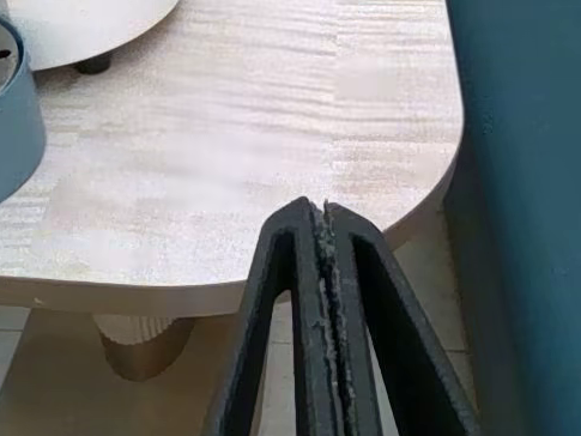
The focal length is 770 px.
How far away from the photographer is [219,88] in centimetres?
42.6

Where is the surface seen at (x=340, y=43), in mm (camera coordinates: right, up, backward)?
(28, 102, -463)

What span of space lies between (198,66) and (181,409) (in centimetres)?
78.9

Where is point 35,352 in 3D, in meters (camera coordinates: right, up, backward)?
(-0.408, -0.214, -1.194)

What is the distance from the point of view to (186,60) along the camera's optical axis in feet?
1.465

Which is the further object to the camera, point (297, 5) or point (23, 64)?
point (297, 5)

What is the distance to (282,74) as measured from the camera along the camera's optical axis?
43.7 centimetres

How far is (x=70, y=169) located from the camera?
0.372m

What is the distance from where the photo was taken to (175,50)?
455 millimetres

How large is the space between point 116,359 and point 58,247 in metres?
0.857

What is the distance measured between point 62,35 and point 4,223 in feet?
0.381

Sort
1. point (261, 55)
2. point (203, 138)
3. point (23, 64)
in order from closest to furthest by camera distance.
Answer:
point (23, 64) → point (203, 138) → point (261, 55)

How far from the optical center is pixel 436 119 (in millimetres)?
409

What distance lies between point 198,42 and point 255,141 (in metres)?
0.104

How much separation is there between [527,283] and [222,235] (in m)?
0.504

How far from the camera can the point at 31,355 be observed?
119.0 centimetres

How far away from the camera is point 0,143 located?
0.340 m

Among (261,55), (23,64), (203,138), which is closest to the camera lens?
(23,64)

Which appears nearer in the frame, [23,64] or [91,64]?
[23,64]

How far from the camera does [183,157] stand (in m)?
0.381

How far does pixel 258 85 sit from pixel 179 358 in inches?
32.86

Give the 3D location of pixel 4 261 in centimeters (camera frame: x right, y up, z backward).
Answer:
(-12.4, -1.9, -32.6)
